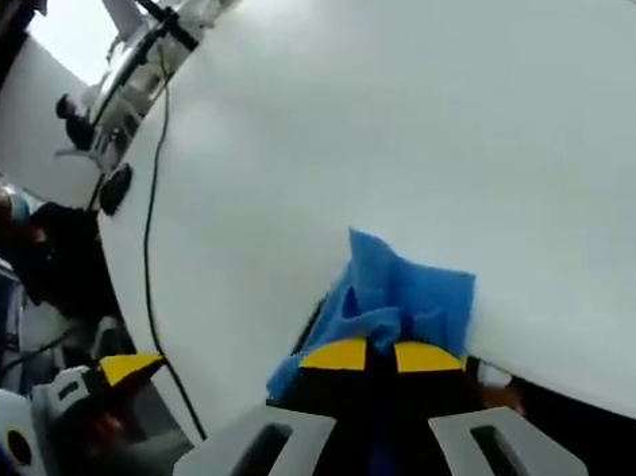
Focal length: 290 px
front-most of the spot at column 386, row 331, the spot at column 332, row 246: the spot at column 386, row 331
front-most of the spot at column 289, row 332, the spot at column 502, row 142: the spot at column 502, row 142
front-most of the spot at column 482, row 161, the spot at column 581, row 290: the spot at column 581, row 290
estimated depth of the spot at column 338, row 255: 16.7 centimetres
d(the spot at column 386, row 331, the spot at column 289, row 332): 8.3 centimetres
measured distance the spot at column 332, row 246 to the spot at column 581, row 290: 14.3 centimetres
